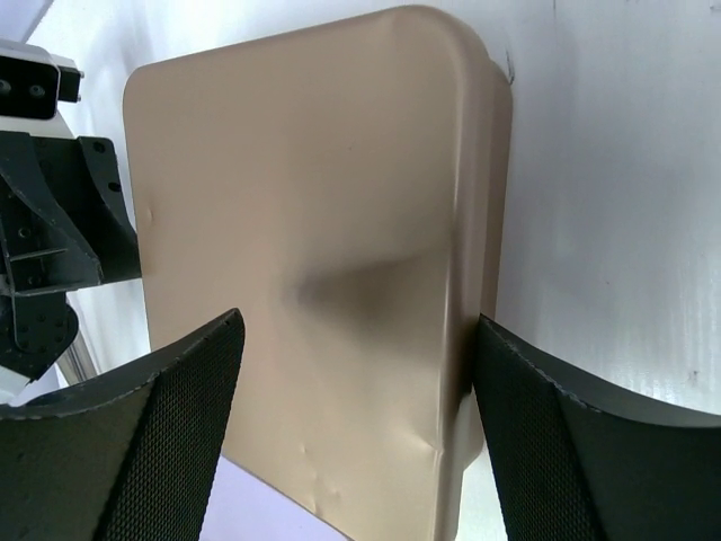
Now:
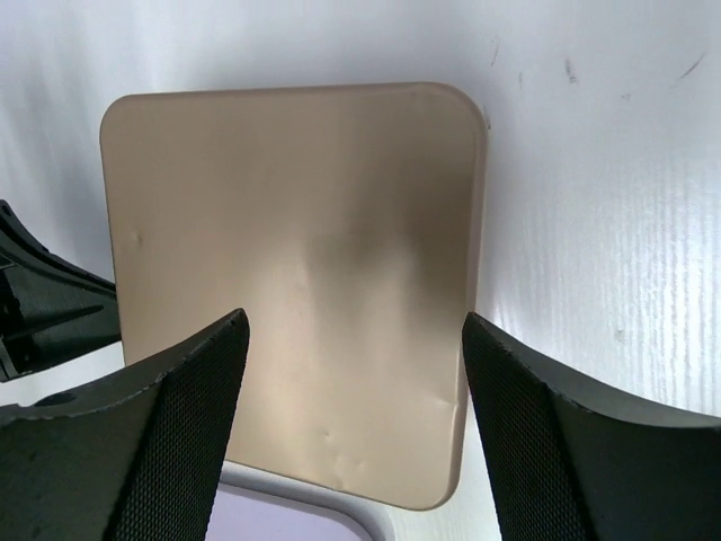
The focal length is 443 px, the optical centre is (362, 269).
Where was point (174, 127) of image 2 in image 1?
[165, 103]
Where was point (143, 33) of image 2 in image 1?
[195, 19]
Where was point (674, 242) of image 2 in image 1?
out of view
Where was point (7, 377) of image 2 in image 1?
moved
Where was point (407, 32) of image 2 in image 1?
out of view
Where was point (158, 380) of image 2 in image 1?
on the gripper
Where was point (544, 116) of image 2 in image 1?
[583, 57]
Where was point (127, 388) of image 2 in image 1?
on the gripper
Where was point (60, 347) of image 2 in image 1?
moved
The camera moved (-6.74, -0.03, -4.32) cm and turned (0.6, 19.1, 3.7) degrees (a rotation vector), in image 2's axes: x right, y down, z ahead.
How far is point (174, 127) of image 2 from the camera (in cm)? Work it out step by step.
In image 1: (165, 103)
Lens distortion: small
Corrected for the turn = (165, 103) rotated by (-0.6, -19.1, -3.7) degrees = (-65, 89)
Disparity in x = -65 − 174 = -239 px
Pixels from centre = -65 − 362 = -427 px
Depth = (focal length × move right − pixels from centre × move ahead) / disparity = (443 × (-6.74) − (-427) × (-4.32)) / (-239) = (-2985.82 − 1844.64) / (-239) = -4830.46 / (-239) = 20.2 cm
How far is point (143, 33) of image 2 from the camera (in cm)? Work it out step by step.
In image 1: (195, 19)
Lens distortion: small
Corrected for the turn = (195, 19) rotated by (-0.6, -19.1, -3.7) degrees = (-26, -11)
Disparity in x = -26 − 143 = -169 px
Pixels from centre = -26 − 362 = -388 px
Depth = (focal length × move right − pixels from centre × move ahead) / disparity = (443 × (-6.74) − (-388) × (-4.32)) / (-169) = (-2985.82 − 1676.16) / (-169) = -4661.98 / (-169) = 27.6 cm
